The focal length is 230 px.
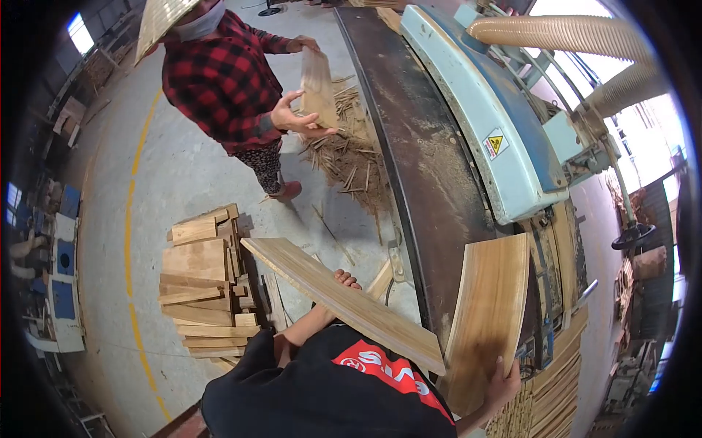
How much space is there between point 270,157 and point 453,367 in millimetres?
1014

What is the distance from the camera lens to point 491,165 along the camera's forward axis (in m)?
0.592

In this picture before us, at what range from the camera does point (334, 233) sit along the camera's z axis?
152.7 centimetres

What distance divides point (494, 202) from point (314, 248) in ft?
3.749

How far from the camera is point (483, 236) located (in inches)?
25.20

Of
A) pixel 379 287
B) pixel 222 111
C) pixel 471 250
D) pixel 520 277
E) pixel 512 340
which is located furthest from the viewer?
pixel 379 287

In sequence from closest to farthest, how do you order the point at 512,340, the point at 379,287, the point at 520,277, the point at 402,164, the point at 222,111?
the point at 512,340 < the point at 520,277 < the point at 222,111 < the point at 402,164 < the point at 379,287

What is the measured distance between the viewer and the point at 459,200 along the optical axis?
2.197ft

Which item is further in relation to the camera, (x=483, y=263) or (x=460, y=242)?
(x=460, y=242)

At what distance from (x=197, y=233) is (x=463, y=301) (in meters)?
1.355

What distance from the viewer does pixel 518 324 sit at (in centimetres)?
36.1

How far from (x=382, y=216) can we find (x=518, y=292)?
3.923 ft

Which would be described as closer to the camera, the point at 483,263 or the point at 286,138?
the point at 483,263

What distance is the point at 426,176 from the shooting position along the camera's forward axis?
0.677 metres

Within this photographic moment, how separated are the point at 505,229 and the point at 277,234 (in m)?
1.334

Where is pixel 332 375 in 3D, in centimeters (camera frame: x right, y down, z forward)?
(-2.0, 17.7, 21.8)

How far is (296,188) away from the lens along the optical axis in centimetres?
155.3

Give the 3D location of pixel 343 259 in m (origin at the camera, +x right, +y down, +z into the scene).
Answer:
(-0.041, 0.236, 1.474)

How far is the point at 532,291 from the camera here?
1.911ft

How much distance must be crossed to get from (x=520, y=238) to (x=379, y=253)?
1105mm

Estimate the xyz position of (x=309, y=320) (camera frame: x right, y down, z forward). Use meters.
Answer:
(-0.089, 0.213, 0.455)

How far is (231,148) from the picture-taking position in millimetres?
767

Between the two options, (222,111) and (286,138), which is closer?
(222,111)
